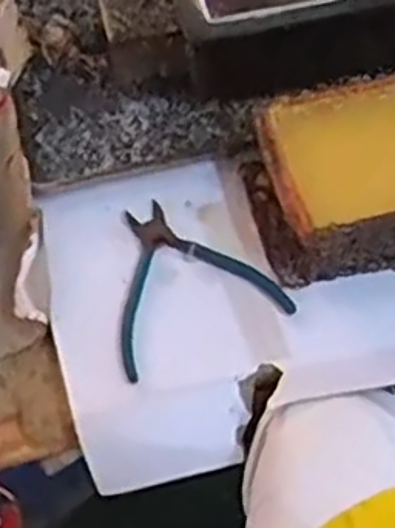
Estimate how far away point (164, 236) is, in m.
0.66
